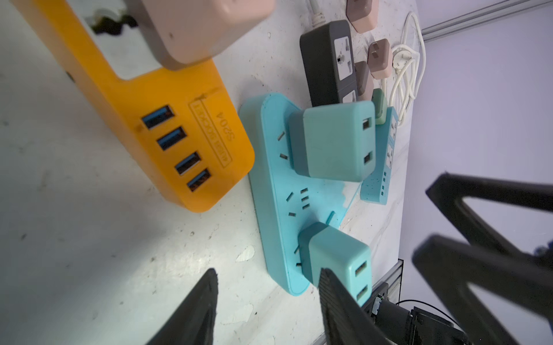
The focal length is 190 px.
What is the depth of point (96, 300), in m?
0.093
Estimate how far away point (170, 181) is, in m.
0.086
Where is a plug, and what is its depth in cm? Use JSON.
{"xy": [331, 132], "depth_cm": 11.2}
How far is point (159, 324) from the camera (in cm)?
11.4
